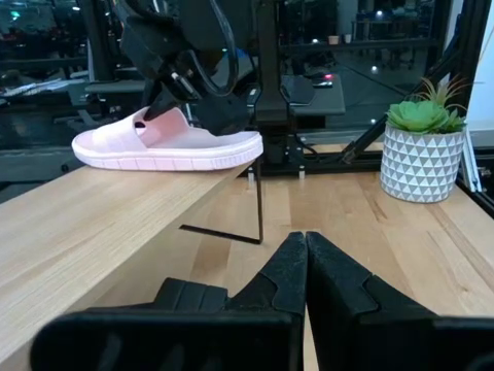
The distance from the camera to the potted plant is 54 cm.
The physical length of the potted plant comes to roughly 22 cm.
The camera sees the pale pink slide at a depth of 40 cm.
